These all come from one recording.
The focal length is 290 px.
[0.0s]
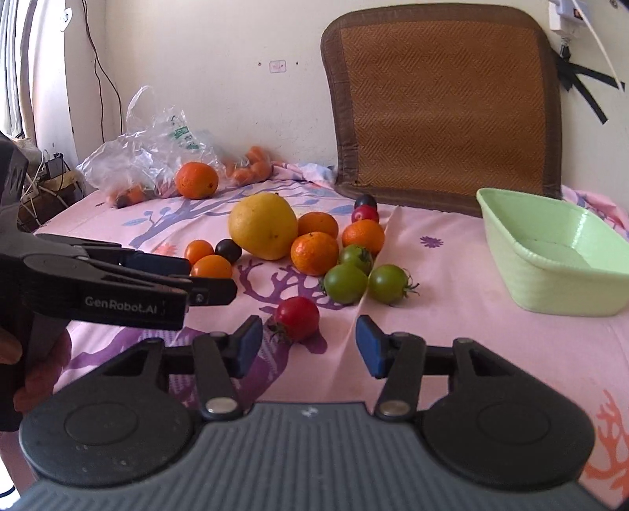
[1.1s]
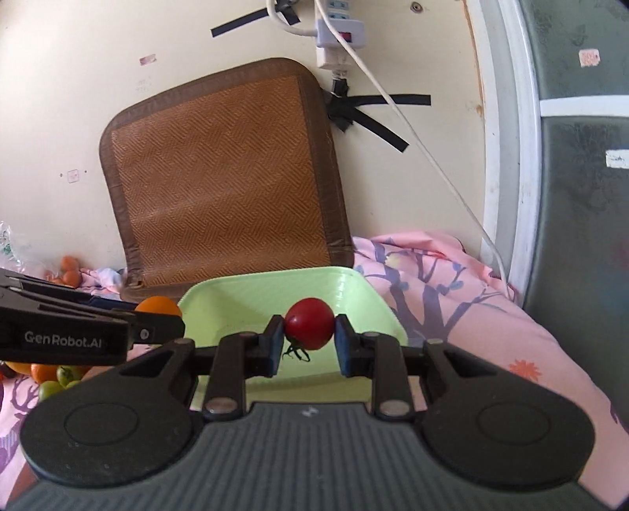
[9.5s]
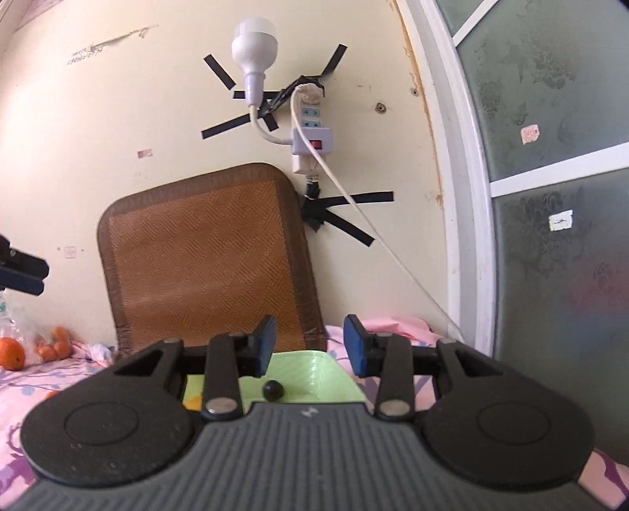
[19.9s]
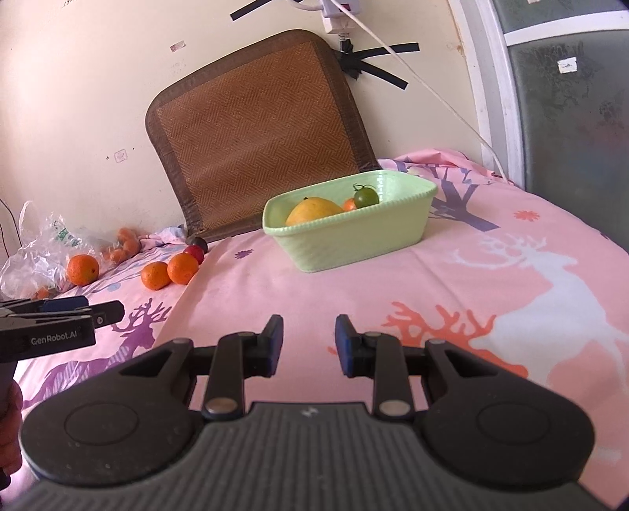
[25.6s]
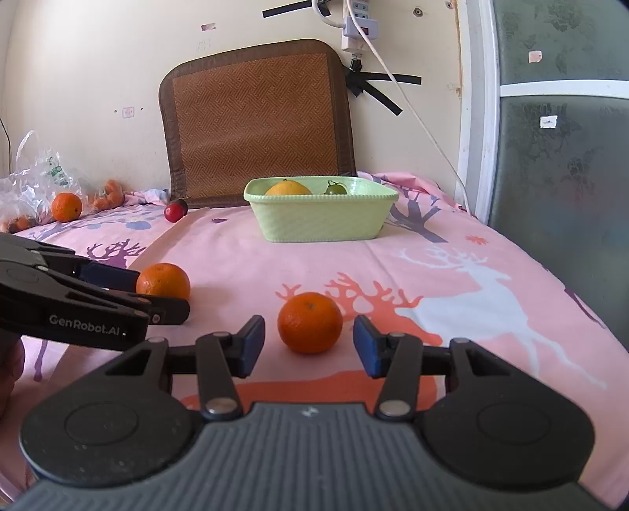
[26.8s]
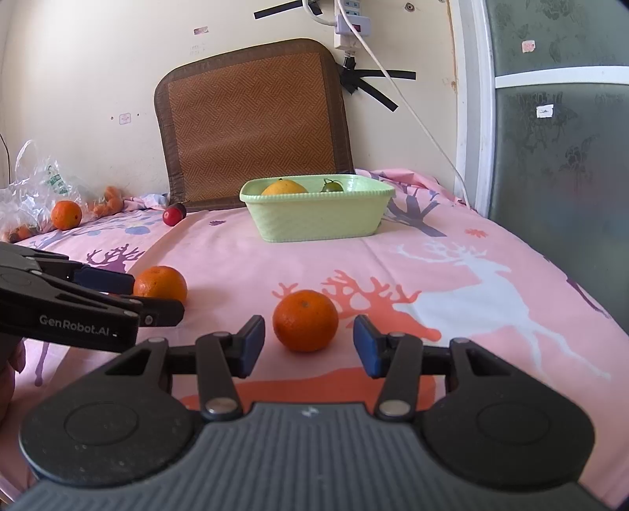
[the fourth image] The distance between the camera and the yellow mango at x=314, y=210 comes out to 26 centimeters.
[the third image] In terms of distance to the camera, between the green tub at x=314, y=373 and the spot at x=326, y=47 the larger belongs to the spot at x=326, y=47.
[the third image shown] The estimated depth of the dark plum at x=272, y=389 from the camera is 30 centimeters.
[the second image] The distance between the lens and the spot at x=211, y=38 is 35 centimeters.
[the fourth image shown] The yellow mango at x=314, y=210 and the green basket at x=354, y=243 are 5 centimeters apart.
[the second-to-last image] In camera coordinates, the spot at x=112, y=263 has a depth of 26 centimeters.
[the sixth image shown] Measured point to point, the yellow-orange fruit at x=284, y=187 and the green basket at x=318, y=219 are 5 centimeters apart.
